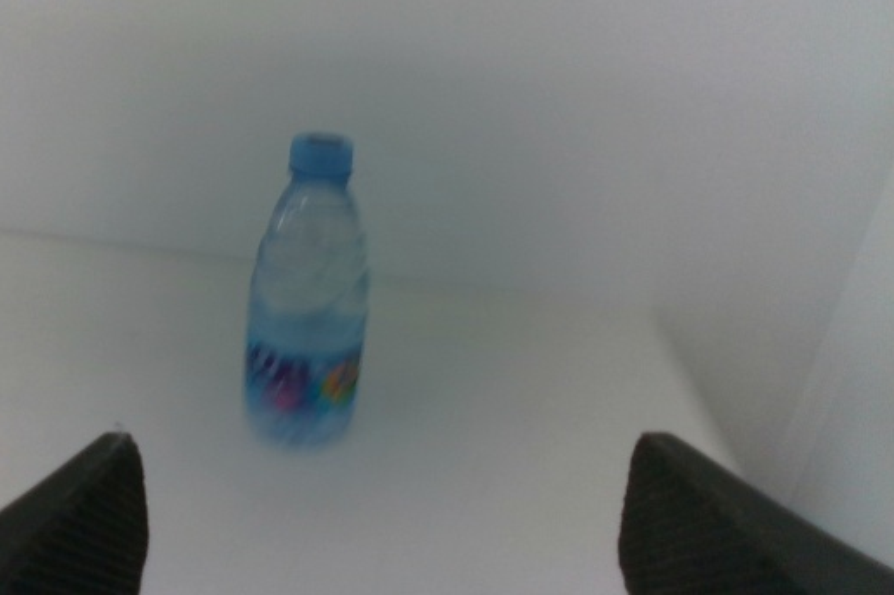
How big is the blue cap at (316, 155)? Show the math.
Real size ~ 3.0 cm
Edges: (290, 152), (350, 159)
Size in pixels = sqrt((350 - 290)**2 + (159 - 152)**2) = 60 px
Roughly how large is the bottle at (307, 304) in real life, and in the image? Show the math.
Real size ~ 17.1 cm
Edges: (299, 445), (319, 133)
Size in pixels = sqrt((319 - 299)**2 + (445 - 133)**2) = 313 px
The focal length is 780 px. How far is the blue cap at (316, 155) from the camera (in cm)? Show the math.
Depth = focal length * real size / size in pixels = 780 * 3.0 / 60 = 39.0 cm
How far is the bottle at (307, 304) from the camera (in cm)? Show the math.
Depth = focal length * real size / size in pixels = 780 * 17.1 / 313 = 42.6 cm
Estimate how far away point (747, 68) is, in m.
0.58
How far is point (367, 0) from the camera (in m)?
0.58
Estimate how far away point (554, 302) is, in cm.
67.0
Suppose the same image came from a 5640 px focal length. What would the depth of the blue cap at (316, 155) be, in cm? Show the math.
Depth = focal length * real size / size in pixels = 5640 * 3.0 / 60 = 282.0 cm
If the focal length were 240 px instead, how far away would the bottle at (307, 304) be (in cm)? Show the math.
Depth = focal length * real size / size in pixels = 240 * 17.1 / 313 = 13.1 cm
